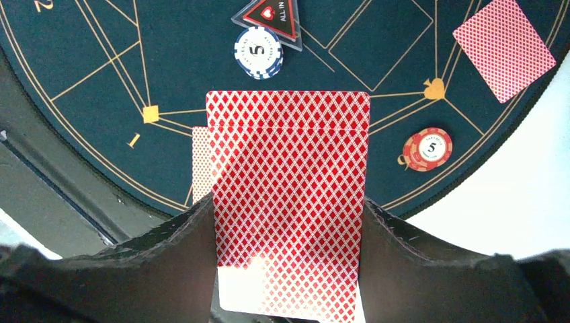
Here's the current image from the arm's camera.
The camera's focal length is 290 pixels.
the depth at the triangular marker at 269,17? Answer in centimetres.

about 26.8 cm

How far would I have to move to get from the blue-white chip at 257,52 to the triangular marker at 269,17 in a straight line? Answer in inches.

about 1.7 in

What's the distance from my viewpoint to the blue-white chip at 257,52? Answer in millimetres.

about 252 mm

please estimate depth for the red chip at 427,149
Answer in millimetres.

about 288 mm

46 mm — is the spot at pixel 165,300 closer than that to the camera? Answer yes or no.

no

